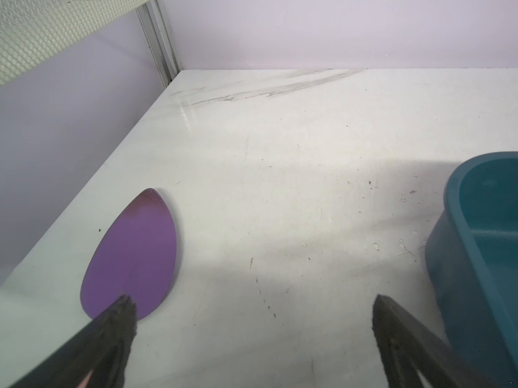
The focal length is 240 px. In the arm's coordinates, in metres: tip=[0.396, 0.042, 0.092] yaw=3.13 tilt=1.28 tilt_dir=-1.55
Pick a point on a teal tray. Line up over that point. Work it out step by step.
Teal tray: pixel (450, 206)
Going straight down, the gripper lands at: (268, 357)
Gap right in the image ≈ 0.102 m
Gap up in the image ≈ 0.043 m
Image right, in the arm's axes = (cos(yaw), sin(yaw)) = (cos(3.13), sin(3.13)) = (-1.000, 0.012)
Image up, in the arm's axes = (-sin(yaw), cos(yaw)) = (-0.012, -1.000)
Move = gap right × image right + gap up × image up = 0.102 × (-1.000, 0.012) + 0.043 × (-0.012, -1.000) = (-0.103, -0.042) m
New position = tip + move = (0.396, 0.042) + (-0.103, -0.042) = (0.293, 0.000) m
Distance to move = √((-0.103)² + (-0.042)²) = 0.111 m
Already lined up (within 0.02 m)? 0.111 ≥ 0.02, so no
